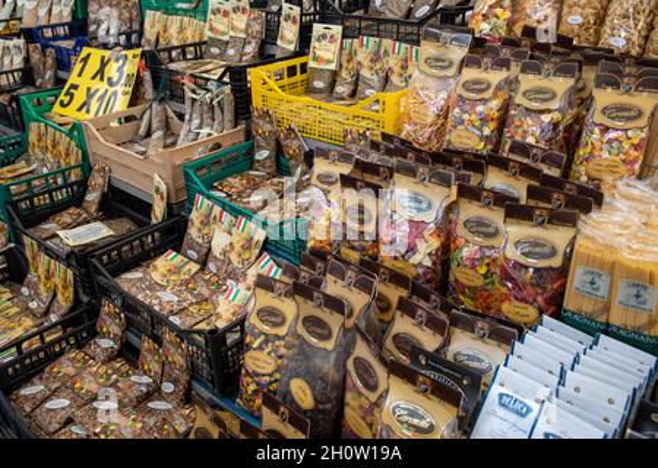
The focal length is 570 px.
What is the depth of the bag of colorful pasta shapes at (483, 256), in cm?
145.9
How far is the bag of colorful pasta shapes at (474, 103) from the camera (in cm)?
174.4
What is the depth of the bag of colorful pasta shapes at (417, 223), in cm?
154.0
